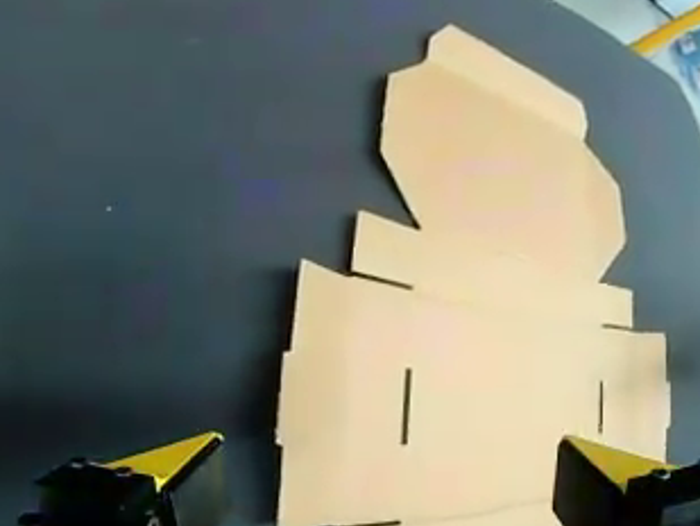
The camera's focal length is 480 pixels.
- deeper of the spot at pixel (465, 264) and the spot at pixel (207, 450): the spot at pixel (465, 264)
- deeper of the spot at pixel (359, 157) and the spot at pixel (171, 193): the spot at pixel (359, 157)
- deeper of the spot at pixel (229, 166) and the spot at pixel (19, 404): the spot at pixel (229, 166)
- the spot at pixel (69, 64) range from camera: 22 cm
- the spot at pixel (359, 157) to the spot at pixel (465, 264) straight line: 10 cm
